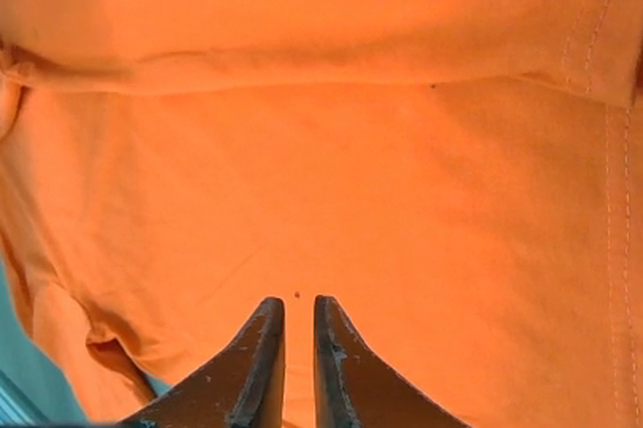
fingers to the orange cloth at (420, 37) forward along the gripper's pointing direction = 4in
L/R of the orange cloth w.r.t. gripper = right
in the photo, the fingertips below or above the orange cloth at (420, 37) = below
